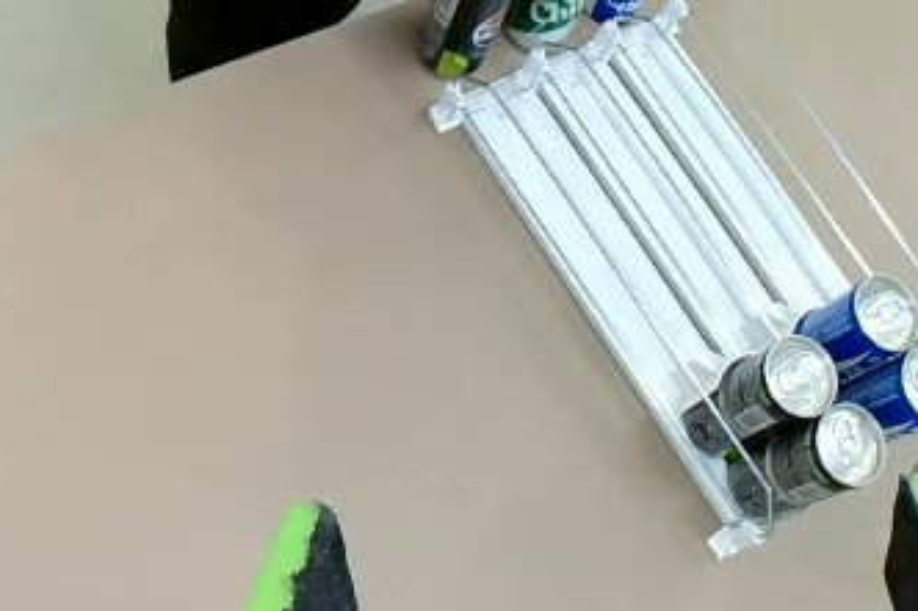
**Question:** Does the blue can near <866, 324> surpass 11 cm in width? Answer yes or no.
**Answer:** No

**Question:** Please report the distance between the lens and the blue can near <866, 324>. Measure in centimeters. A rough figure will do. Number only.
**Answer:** 60

